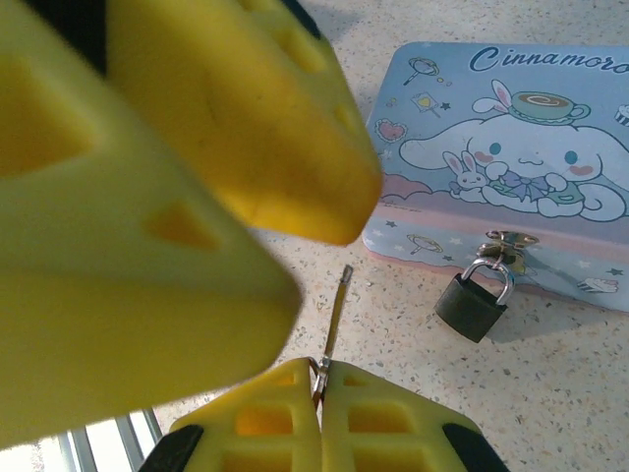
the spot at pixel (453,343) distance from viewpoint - 22.7 cm.
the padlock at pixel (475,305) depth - 21.0 cm.
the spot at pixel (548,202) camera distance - 17.7 cm.
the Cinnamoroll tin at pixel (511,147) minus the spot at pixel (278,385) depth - 11.9 cm.
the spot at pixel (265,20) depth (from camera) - 6.6 cm.
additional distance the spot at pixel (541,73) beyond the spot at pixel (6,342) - 18.9 cm.
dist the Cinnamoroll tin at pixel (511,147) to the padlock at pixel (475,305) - 8.5 cm.
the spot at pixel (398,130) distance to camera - 21.8 cm.
